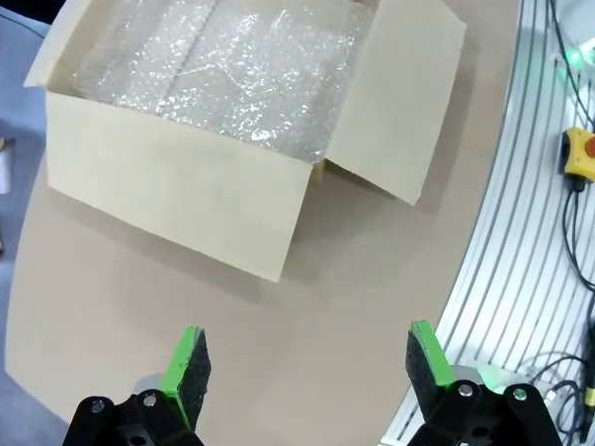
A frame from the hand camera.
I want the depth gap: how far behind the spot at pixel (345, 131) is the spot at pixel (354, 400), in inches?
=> Close to 3.7 inches.
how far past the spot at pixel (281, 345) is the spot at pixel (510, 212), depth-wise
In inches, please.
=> The spot at pixel (510, 212) is 4.9 inches farther back.
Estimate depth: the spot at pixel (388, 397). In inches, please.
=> Somewhere near 15.2 inches.
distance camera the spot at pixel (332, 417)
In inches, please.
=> The camera is 15.5 inches from the spot at pixel (332, 417).
